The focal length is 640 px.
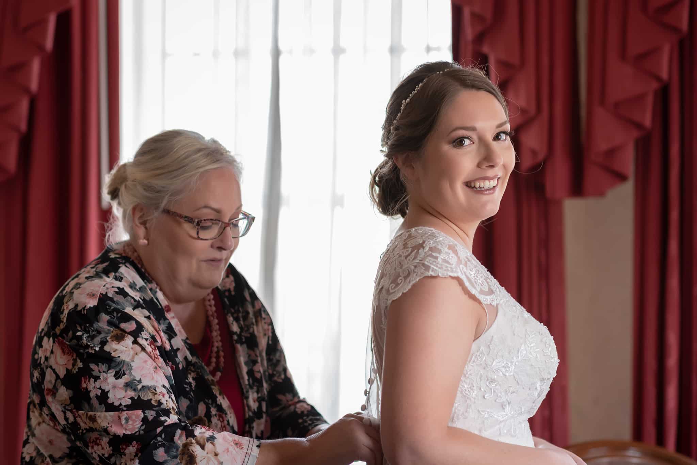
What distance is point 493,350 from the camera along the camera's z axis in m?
1.26

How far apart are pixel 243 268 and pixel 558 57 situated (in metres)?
1.64

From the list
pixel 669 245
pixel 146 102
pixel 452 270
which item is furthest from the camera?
pixel 146 102

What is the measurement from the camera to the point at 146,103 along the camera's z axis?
3.03 m

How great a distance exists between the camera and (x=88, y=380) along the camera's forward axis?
4.90 feet

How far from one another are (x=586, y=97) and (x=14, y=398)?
2.84 metres

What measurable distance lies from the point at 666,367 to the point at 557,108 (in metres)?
1.13

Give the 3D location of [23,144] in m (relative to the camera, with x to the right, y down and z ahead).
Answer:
(-1.50, -0.41, 2.97)

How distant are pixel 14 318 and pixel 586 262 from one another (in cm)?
264

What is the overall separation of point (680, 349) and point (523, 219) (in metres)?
0.82

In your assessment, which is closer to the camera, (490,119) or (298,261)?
(490,119)

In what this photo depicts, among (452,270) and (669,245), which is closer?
(452,270)

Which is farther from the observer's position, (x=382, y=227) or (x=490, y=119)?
(x=382, y=227)

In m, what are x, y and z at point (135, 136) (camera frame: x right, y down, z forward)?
(-1.00, -0.45, 3.02)

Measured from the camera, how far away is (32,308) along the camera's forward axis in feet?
9.53

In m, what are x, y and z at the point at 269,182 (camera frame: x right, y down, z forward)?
(-0.36, -0.23, 2.91)

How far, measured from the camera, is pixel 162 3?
2.96 meters

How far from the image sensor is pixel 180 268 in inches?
71.6

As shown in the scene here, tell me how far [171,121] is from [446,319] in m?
2.24

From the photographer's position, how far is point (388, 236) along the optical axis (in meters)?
2.89

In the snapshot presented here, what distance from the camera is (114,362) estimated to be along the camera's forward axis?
4.94 feet

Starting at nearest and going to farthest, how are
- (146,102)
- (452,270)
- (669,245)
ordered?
(452,270), (669,245), (146,102)

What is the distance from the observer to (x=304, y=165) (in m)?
2.90
